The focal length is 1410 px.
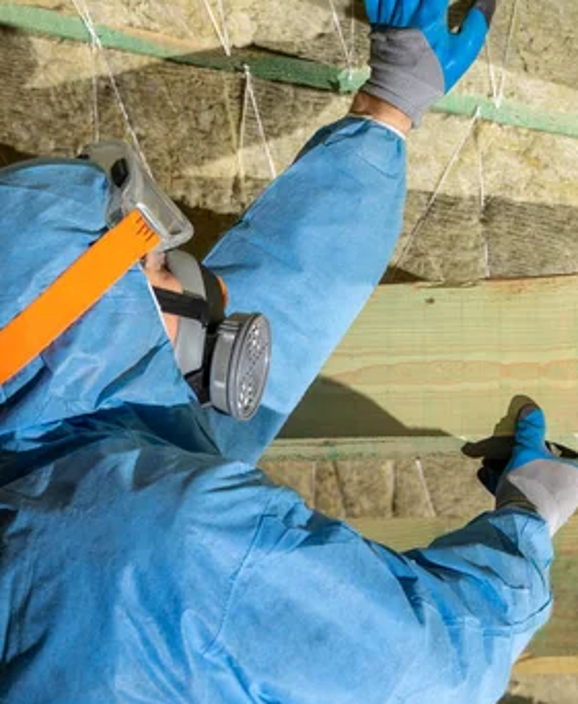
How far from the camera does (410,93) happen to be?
196 centimetres

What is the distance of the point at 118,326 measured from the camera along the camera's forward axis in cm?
154

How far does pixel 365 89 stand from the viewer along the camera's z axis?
6.57 ft

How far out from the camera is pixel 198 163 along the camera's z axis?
8.76ft

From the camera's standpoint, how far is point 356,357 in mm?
2162

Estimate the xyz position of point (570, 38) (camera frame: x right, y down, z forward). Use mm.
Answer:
(432, -481, 2161)

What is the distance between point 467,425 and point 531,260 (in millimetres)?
689

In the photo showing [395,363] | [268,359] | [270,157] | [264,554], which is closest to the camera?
[264,554]

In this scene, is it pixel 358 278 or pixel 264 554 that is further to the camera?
pixel 358 278

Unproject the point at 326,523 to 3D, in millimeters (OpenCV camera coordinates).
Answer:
(38, 179, 1485)

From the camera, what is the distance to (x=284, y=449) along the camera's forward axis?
2171mm

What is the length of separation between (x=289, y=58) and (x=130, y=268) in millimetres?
915

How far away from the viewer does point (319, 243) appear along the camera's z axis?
1927 mm

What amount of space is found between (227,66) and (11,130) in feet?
1.78

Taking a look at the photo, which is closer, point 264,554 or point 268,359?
point 264,554

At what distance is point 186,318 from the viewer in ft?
5.41

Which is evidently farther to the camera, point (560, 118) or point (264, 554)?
point (560, 118)

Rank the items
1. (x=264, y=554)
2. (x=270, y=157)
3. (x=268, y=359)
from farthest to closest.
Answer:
(x=270, y=157) > (x=268, y=359) > (x=264, y=554)

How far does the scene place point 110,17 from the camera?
2395mm

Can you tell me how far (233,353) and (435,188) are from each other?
3.38 ft

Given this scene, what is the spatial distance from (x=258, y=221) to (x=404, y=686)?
2.38 ft

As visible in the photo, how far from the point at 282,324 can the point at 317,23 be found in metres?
0.61

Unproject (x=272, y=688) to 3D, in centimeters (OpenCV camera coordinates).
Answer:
(-2, 35, 147)
